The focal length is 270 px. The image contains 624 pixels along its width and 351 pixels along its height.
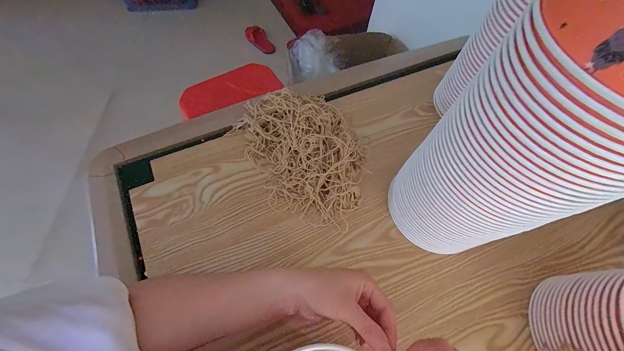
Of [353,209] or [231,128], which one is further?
[231,128]

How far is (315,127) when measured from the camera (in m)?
0.47

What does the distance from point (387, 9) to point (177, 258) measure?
1157mm

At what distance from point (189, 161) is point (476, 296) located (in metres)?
0.52

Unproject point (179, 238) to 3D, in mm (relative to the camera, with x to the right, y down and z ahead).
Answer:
(-207, 99, 428)

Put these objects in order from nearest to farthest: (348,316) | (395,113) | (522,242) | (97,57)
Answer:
(348,316) < (97,57) < (522,242) < (395,113)

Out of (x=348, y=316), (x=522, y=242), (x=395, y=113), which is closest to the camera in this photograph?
(x=348, y=316)

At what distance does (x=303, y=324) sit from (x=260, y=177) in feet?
0.78

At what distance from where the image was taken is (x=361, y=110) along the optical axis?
0.56m

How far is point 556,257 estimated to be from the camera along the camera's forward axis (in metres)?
0.45

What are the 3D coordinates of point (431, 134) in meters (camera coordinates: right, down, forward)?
(0.157, -0.055, 0.361)

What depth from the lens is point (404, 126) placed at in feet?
1.80

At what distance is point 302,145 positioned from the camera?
454 mm

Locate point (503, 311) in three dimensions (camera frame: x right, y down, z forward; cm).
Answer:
(28.6, 20.3, 40.9)

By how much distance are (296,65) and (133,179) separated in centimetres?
63.3

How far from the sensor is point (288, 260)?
1.392 feet

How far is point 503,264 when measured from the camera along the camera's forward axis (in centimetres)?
43.9

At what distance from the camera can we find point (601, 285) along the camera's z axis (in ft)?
1.13

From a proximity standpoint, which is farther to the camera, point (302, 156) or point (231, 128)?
point (231, 128)

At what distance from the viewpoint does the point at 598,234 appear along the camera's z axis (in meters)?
0.47

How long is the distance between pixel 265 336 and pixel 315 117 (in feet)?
1.12

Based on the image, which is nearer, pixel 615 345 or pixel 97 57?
pixel 615 345

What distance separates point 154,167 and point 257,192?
0.19 meters
